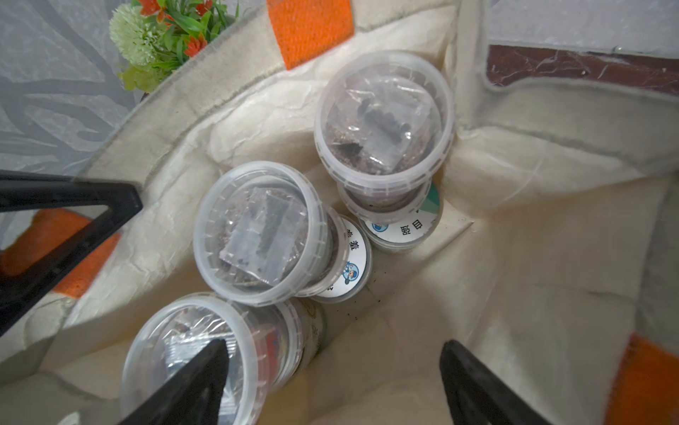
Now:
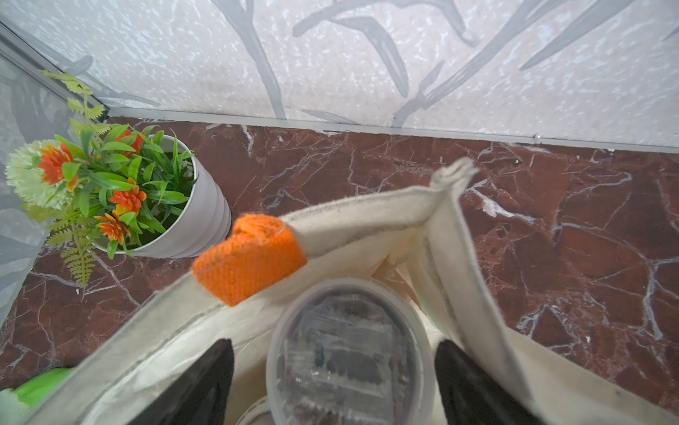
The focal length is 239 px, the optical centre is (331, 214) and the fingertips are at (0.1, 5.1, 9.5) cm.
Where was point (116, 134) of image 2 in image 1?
out of view
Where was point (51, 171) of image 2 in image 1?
[148, 2]
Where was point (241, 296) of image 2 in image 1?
[296, 58]
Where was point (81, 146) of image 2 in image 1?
out of view
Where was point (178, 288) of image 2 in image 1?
[252, 18]
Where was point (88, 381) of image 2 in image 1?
[186, 93]
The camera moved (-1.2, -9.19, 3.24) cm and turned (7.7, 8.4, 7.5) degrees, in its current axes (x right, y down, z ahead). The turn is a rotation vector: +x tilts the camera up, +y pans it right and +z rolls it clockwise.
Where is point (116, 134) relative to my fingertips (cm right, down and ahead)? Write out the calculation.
Same point in image 1: out of view, so can't triangulate
Estimated depth ≈ 19.6 cm
Right of the camera ≈ -17.8 cm
Down from the camera ≈ -6.1 cm
Offset = (right, down, depth) − fingertips = (-17.8, -6.1, 19.6) − (0.1, 5.1, 9.5) = (-17.9, -11.2, 10.1) cm
Would the fingertips close on that exact spot? no
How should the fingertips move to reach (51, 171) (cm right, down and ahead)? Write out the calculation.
Same point in image 1: (148, 2)
Lens distortion: small, but non-square pixels can throw off triangulation
Estimated depth ≈ 16.5 cm
Right of the camera ≈ -19.5 cm
Down from the camera ≈ -2.8 cm
Offset = (right, down, depth) − fingertips = (-19.5, -2.8, 16.5) − (0.1, 5.1, 9.5) = (-19.6, -7.9, 7.0) cm
Would the fingertips close on that exact spot? no
